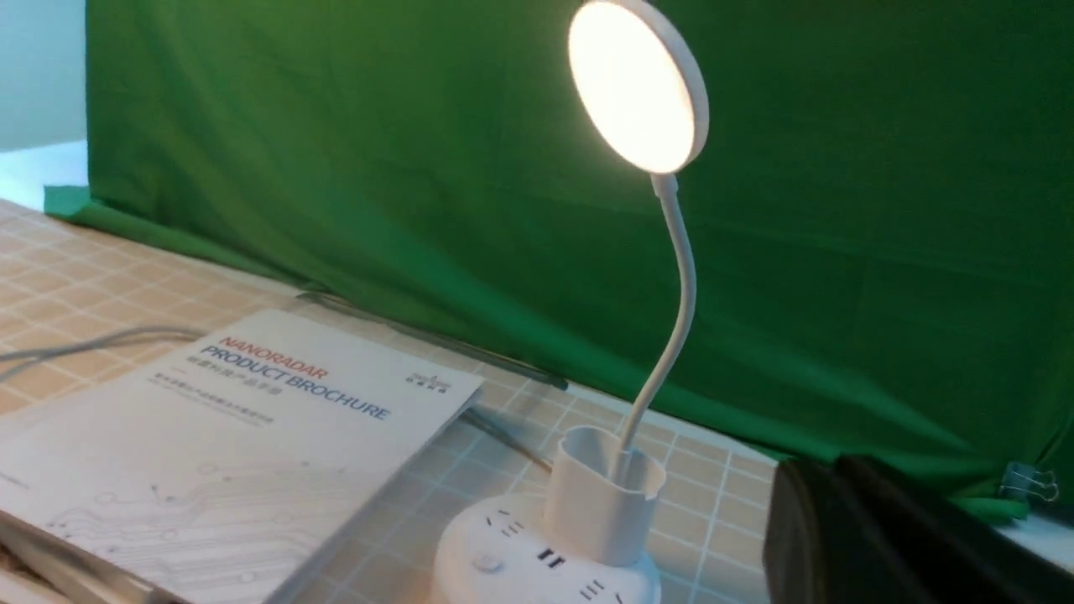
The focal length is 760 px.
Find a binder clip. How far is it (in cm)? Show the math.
Pixel: (1027, 483)
Endpoints: (1003, 478), (1058, 490)
Apparent size = √((1058 − 1003)² + (490 − 478)²) = 56 px
True size ≈ 4.3 cm
Distance = focal length × true size / apparent size = 760 × 4.3 / 56 = 58.4 cm
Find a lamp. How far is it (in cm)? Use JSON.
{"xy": [534, 550], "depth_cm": 45.1}
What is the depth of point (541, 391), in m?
0.686
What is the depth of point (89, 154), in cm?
85.6
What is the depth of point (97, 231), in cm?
81.1
